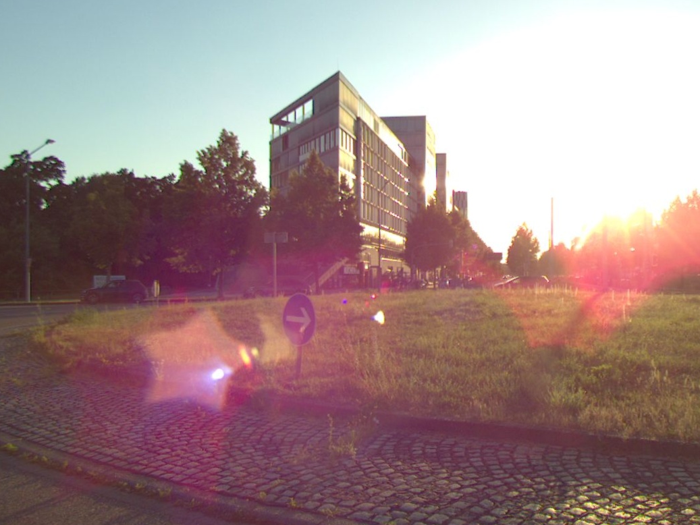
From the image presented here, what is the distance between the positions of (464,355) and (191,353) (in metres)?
4.14

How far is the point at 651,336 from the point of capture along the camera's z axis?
9.59 m

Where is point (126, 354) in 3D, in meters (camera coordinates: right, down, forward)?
(-3.18, 1.29, 10.20)

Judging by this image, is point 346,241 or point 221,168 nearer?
point 221,168

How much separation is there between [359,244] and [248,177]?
39.5 feet

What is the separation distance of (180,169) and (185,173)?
114cm

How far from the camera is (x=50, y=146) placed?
45.8m

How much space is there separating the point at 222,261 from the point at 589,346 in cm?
4973

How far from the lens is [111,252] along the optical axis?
5025 centimetres

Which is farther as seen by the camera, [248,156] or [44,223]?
[44,223]

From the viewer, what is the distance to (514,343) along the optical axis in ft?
30.5

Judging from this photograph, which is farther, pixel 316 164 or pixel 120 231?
pixel 316 164

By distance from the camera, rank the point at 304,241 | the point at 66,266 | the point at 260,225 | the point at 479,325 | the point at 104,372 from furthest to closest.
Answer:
1. the point at 66,266
2. the point at 304,241
3. the point at 260,225
4. the point at 479,325
5. the point at 104,372

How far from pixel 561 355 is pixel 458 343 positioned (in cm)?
196

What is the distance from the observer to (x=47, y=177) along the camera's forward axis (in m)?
81.9

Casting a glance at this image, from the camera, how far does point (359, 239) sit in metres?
62.5

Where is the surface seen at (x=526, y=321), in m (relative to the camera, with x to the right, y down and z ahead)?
(3.78, 1.24, 14.11)

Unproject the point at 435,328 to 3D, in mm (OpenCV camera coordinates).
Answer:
(1713, 1279, 13163)

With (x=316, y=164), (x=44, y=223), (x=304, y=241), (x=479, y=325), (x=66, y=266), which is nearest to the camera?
(x=479, y=325)

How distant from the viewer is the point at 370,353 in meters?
9.46

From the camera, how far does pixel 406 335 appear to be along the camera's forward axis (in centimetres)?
1185

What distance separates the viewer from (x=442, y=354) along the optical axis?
29.5ft

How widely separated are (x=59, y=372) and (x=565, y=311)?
1067 cm
